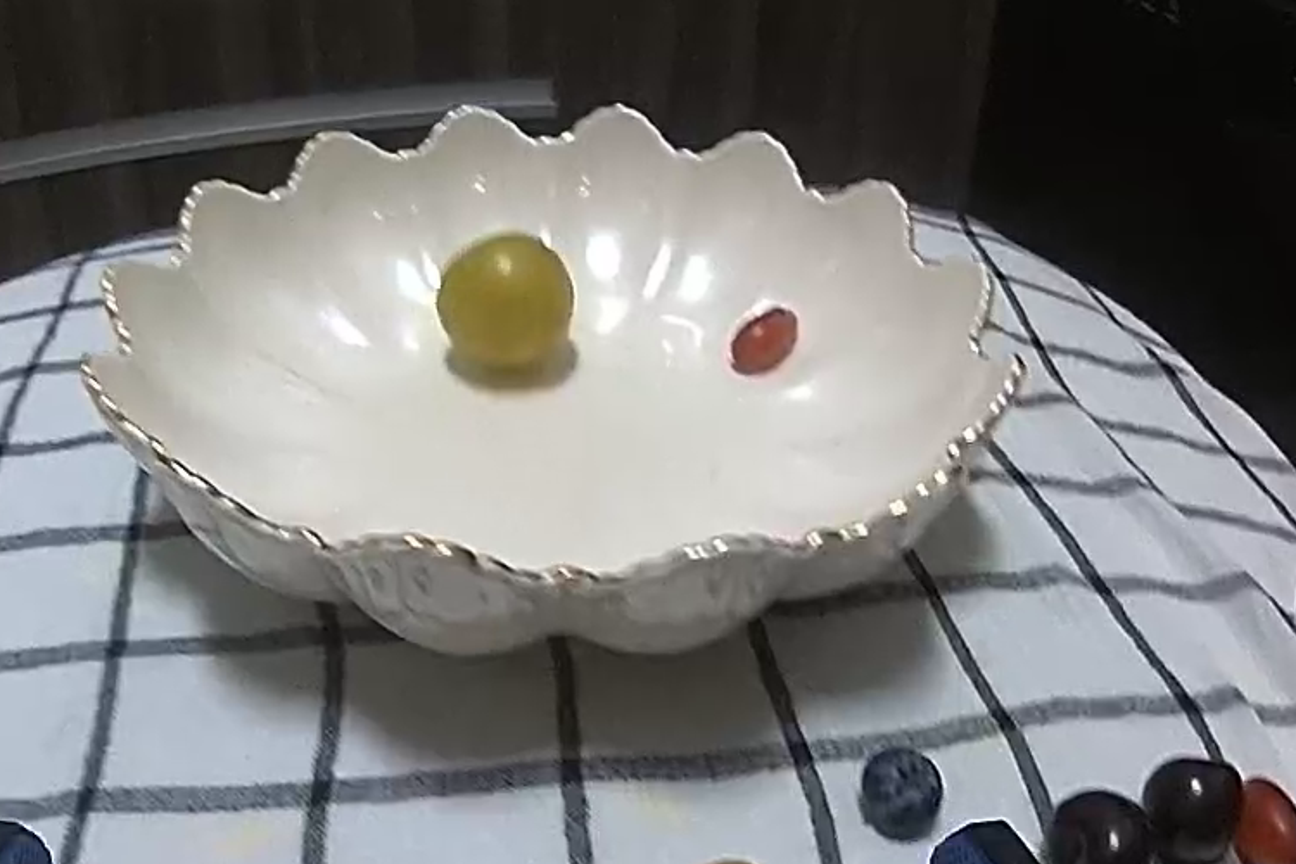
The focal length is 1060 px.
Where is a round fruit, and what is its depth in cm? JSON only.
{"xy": [503, 298], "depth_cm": 36.4}
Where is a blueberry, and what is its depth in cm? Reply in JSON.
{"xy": [899, 794], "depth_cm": 23.3}
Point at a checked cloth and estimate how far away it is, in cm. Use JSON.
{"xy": [329, 771], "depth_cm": 26.0}
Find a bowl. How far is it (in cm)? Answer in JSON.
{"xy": [329, 458], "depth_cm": 34.9}
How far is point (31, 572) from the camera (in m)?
0.31
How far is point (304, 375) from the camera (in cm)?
37.8
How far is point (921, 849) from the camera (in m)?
0.23
